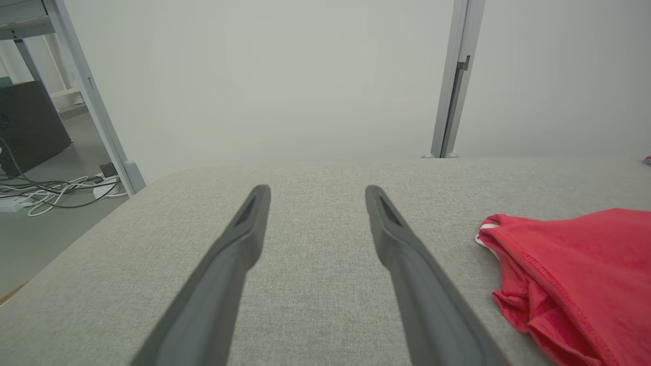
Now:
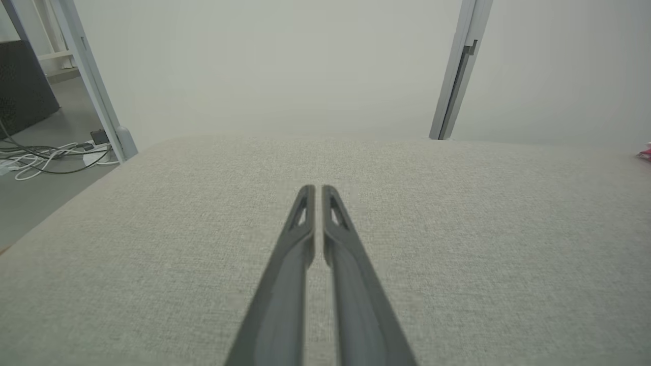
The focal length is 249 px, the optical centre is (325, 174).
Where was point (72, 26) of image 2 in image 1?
[80, 68]
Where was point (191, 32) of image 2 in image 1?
[192, 68]
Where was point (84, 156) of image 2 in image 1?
[94, 189]
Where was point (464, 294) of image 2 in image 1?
hidden
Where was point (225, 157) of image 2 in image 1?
[225, 190]
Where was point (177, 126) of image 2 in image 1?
[182, 157]
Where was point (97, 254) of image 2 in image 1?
[97, 300]
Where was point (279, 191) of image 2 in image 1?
[277, 224]
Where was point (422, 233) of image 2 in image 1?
hidden
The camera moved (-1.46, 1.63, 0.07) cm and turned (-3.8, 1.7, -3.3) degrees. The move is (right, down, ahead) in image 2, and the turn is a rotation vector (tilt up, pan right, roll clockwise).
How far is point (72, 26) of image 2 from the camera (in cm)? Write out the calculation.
Same point in image 1: (80, 68)
Lens distortion: too large to triangulate
Estimated depth ≈ 66.1 cm
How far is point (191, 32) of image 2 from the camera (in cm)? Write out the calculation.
Same point in image 1: (192, 68)
Lens distortion: small
Without the rotation = (192, 68) rotated by (3.8, -1.7, 3.3) degrees = (185, 38)
Parallax in x = 185 - 191 = -6 px, too small to triangulate
Estimated depth ≈ 64.4 cm
